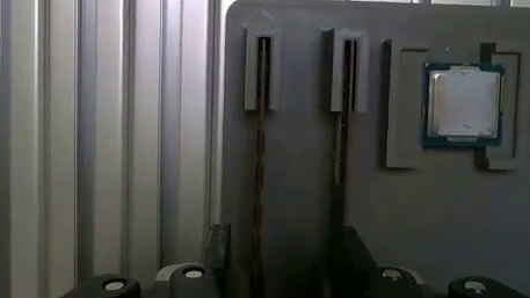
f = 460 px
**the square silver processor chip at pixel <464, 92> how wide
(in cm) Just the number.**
3.2

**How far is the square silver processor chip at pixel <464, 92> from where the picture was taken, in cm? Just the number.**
20.0

